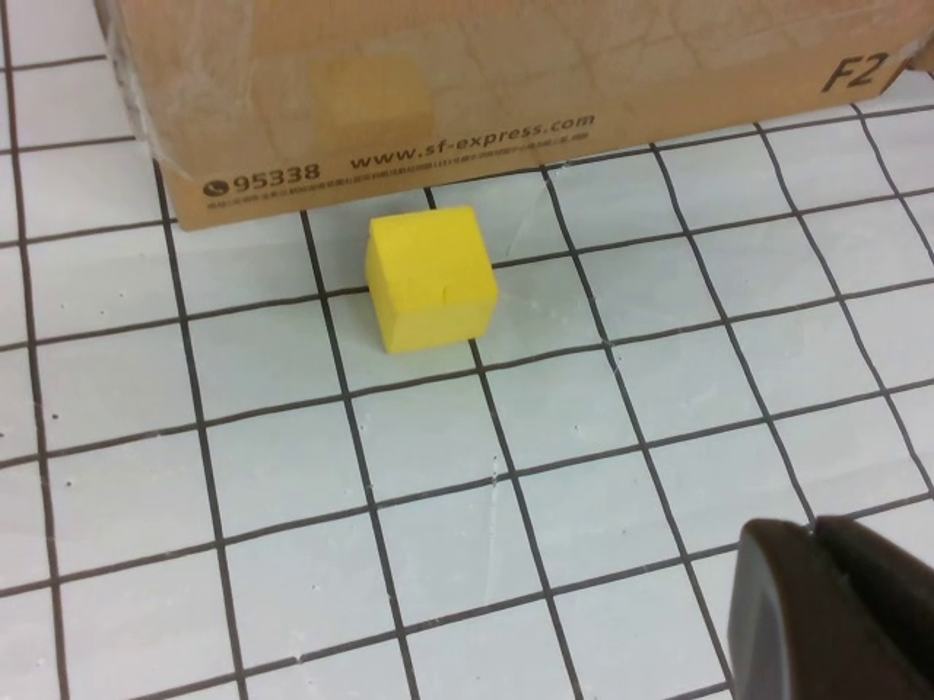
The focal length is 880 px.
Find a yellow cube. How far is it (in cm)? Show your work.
Pixel: (431, 276)
Edge pixels: (417, 212), (444, 345)
Size in the image = √((444 − 417)² + (345 − 212)²) = 136 px
Physical size ≈ 5.0 cm
Distance from the camera = focal length × physical size ÷ size in the image = 880 × 5.0 ÷ 136 = 32.4 cm
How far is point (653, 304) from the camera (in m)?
0.351
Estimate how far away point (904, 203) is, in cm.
38.9
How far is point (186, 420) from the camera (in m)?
0.305
